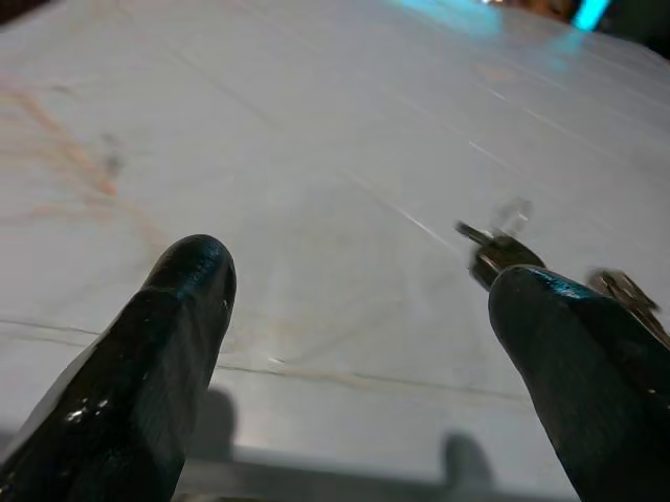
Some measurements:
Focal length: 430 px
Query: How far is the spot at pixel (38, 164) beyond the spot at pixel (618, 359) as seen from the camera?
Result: 13.2 centimeters
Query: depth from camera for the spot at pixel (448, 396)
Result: 15.7 centimeters
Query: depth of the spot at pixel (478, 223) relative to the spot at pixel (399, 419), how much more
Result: 8.9 centimeters
